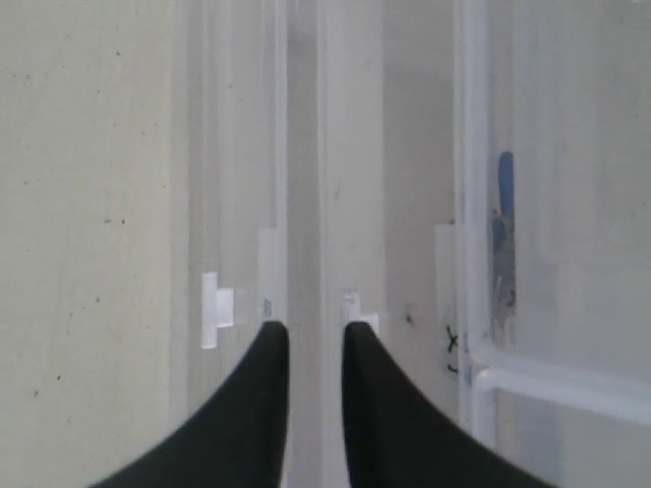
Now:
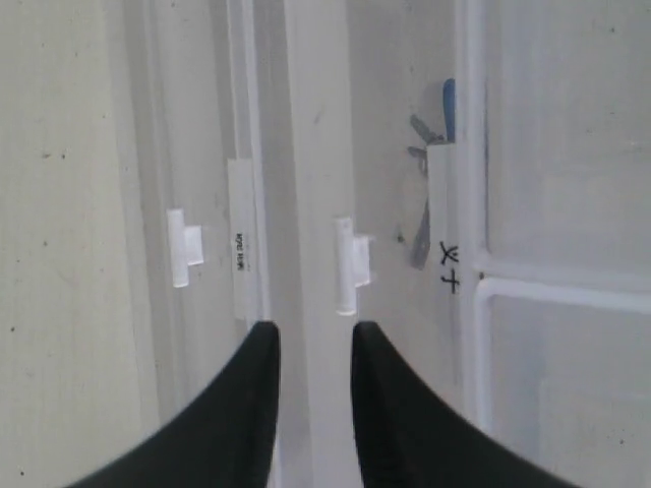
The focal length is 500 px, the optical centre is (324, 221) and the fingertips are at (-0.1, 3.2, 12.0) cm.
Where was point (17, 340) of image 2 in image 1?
[62, 388]
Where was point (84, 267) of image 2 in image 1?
[130, 324]
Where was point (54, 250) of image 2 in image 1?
[105, 306]
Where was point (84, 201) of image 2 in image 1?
[137, 263]
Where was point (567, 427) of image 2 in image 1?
out of view
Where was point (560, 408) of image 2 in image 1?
out of view
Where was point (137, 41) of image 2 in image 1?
[198, 119]
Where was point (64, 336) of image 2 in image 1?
[105, 387]
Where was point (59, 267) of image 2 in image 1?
[107, 323]
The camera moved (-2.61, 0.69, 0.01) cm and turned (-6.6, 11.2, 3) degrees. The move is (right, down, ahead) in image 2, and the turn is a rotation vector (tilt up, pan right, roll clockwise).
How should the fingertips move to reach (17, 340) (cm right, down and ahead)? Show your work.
Match in image 1: (62, 388)
Lens distortion: small
Without the rotation = (62, 388) rotated by (6.6, -11.2, -3) degrees = (-57, 361)
Parallax in x = -57 - 17 = -74 px
Pixels from centre = -57 - 324 = -381 px
Depth = (focal length · move right - pixels from centre · move ahead) / parallax = (500 · (-2.61) - (-381) · 0.01) / (-74) = (-1305 - (-3.81)) / (-74) = -1301.19 / (-74) = 17.6 cm
Right of the camera ≈ -10.6 cm
Down from the camera ≈ 4.1 cm
From the fingertips = (right, down, depth) - fingertips = (-10.6, 4.1, 17.6) - (-0.1, 3.2, 12.0) = (-10.5, 0.9, 5.6) cm
Is that point where the fingertips would close? no
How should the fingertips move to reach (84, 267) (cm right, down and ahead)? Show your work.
Match in image 1: (130, 324)
Lens distortion: small
Without the rotation = (130, 324) rotated by (6.6, -11.2, -3) degrees = (17, 286)
Parallax in x = 17 - 84 = -67 px
Pixels from centre = 17 - 324 = -307 px
Depth = (focal length · move right - pixels from centre · move ahead) / parallax = (500 · (-2.61) - (-307) · 0.01) / (-67) = (-1305 - (-3.07)) / (-67) = -1301.93 / (-67) = 19.4 cm
Right of the camera = (x - centre x) · depth / focal length = (84 - 324) · 19.4 / 500 = -9.3 cm
Down from the camera = (y - centre y) · depth / focal length = (267 - 221) · 19.4 / 500 = 1.8 cm
From the fingertips = (right, down, depth) - fingertips = (-9.3, 1.8, 19.4) - (-0.1, 3.2, 12.0) = (-9.2, -1.4, 7.4) cm
Is that point where the fingertips would close? no
